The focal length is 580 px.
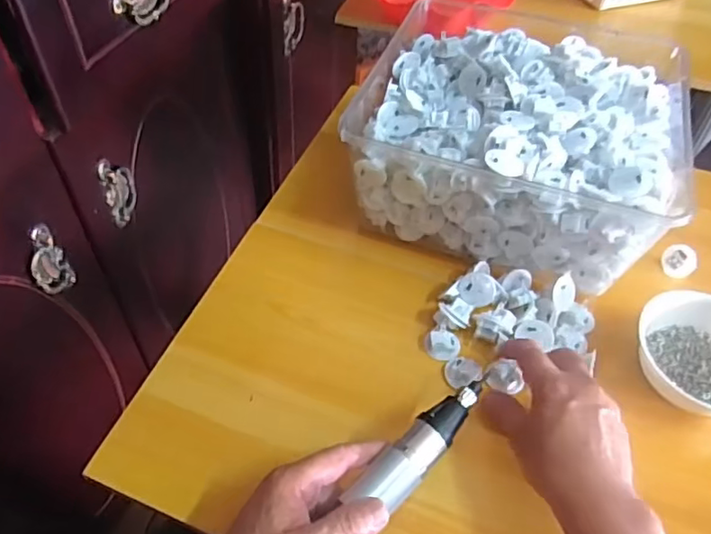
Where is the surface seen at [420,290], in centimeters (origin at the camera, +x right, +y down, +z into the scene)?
(6.5, 2.3, 59.3)

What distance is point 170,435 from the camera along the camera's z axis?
477 millimetres

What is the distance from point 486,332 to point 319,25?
60.9cm

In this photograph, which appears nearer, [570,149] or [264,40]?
[570,149]

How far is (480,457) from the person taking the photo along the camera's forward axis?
491 mm

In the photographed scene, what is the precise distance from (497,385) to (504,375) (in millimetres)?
13

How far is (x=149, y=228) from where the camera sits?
70.0 cm

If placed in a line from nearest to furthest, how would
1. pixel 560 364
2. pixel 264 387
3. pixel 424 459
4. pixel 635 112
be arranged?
pixel 424 459, pixel 560 364, pixel 264 387, pixel 635 112

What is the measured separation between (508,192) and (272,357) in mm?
258

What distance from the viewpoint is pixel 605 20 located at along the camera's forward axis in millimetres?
867

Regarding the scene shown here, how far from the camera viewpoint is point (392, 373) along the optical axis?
0.53 meters

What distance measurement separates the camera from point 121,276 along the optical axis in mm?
676

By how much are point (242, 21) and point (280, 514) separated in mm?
595

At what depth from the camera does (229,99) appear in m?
0.79

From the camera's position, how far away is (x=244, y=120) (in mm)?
843

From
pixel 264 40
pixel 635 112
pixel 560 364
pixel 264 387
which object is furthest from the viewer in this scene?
pixel 264 40

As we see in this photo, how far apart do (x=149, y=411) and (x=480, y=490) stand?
27.9 cm

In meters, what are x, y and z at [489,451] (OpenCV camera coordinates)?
(0.109, 0.151, 0.492)

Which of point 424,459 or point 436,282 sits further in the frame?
point 436,282

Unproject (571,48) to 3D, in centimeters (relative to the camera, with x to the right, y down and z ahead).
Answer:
(21.4, -21.9, 58.3)

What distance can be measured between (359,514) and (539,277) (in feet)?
1.01

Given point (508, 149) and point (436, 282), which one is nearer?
point (508, 149)

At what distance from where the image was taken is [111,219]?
0.62 metres
